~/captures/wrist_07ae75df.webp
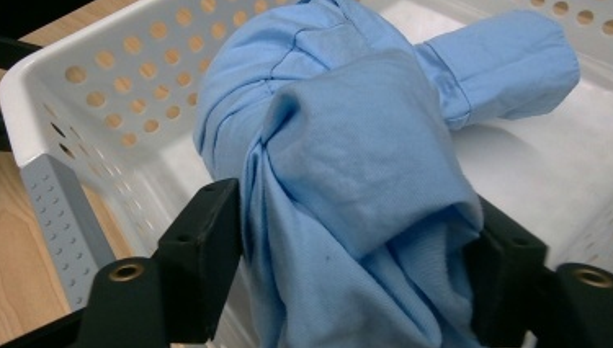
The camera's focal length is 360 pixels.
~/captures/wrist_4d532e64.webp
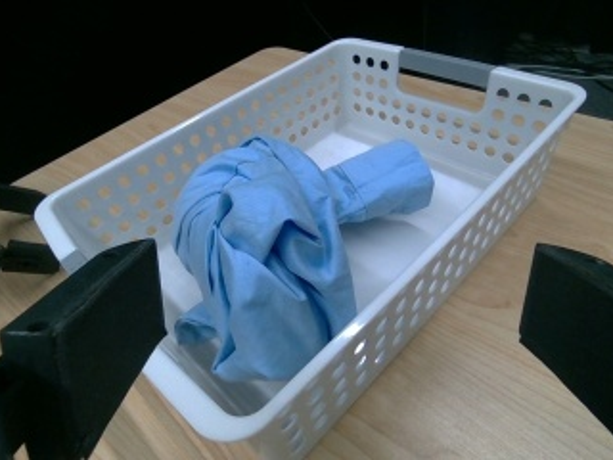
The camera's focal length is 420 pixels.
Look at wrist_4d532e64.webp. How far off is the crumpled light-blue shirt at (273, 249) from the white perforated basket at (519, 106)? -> The distance is about 22.3 cm.
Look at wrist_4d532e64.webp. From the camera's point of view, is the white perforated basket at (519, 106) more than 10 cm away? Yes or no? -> Yes.
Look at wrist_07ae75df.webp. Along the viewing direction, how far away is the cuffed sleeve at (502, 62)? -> 16.2 cm from the camera.
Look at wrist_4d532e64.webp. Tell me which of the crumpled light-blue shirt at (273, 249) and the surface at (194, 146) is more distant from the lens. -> The surface at (194, 146) sits farther back.
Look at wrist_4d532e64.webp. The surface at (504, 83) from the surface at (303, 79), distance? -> It comes to 15.8 cm.
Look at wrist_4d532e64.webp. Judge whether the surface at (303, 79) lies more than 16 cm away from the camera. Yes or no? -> Yes.
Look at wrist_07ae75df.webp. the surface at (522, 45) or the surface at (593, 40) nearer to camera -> The surface at (522, 45) sits closer.
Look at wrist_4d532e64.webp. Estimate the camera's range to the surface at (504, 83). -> Maybe 29.1 cm.
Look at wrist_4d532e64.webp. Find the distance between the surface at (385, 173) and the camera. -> Looks like 27.6 cm.
